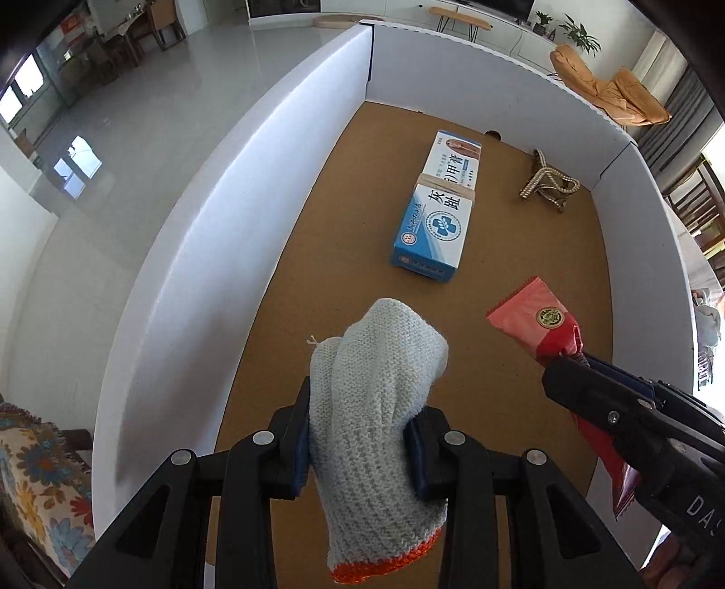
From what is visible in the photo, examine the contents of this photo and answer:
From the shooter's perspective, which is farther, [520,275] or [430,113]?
[430,113]

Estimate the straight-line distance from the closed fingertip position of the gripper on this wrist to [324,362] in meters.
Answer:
0.038

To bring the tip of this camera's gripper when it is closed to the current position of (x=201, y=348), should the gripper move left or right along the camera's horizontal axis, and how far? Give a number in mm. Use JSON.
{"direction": "left", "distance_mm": 69}

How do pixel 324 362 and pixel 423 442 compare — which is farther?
pixel 324 362

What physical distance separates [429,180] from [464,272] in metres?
0.068

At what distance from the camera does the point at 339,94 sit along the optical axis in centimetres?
16.6

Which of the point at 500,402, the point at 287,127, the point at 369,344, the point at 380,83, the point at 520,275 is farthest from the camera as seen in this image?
the point at 380,83

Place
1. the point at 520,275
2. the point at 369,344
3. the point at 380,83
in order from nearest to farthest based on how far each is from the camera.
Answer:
1. the point at 369,344
2. the point at 520,275
3. the point at 380,83

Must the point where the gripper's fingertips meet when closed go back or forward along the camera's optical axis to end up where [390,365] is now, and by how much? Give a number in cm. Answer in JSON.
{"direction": "back", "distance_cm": 4.6}

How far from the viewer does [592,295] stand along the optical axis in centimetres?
18.2

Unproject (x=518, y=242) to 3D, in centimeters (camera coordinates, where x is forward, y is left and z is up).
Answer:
(19.1, -13.1, 5.8)

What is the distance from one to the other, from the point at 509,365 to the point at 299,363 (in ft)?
0.446

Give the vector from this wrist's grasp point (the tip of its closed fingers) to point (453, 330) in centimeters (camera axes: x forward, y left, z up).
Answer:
(3.9, -6.3, 2.4)

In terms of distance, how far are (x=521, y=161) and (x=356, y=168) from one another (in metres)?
0.178

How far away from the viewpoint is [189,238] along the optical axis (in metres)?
0.084

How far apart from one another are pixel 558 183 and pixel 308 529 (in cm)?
34.6

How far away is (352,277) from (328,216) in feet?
0.164

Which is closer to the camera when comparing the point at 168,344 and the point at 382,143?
the point at 168,344

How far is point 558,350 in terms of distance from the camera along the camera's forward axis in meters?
0.094

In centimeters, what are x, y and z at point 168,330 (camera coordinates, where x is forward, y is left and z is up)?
(8.5, 6.8, -0.6)

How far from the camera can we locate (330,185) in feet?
0.644

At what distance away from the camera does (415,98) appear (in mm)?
218

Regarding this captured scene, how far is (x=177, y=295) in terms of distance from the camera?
0.282 ft

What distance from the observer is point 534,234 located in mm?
195

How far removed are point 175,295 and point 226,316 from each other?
0.045 m

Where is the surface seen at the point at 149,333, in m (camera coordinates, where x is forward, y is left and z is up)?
(0.075, 0.068, -0.006)

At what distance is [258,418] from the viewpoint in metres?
0.151
